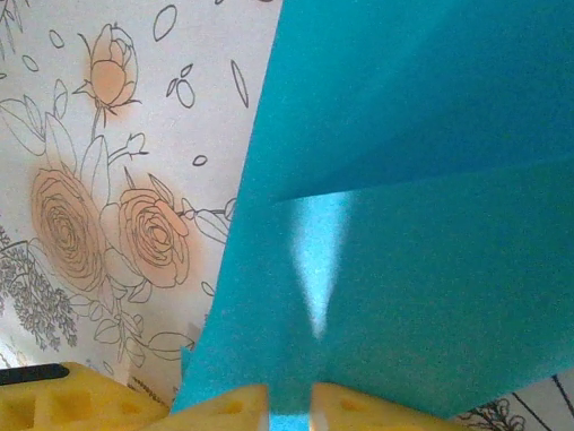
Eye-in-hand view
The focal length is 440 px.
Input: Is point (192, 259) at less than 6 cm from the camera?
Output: No
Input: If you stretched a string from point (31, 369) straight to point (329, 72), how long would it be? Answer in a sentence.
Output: Point (31, 369) and point (329, 72) sit about 11.8 cm from each other.
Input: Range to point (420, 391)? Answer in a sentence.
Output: Point (420, 391) is at a depth of 7.1 cm.
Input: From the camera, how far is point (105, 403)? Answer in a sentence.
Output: The distance from the camera to point (105, 403) is 12.0 cm.
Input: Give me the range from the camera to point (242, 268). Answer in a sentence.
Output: Point (242, 268) appears at a camera distance of 8.8 cm.
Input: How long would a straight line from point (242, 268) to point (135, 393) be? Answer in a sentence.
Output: The distance separating point (242, 268) and point (135, 393) is roughly 6.5 cm.
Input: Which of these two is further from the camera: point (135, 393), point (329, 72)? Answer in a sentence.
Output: Between point (135, 393) and point (329, 72), the one lying at greater depth is point (135, 393).
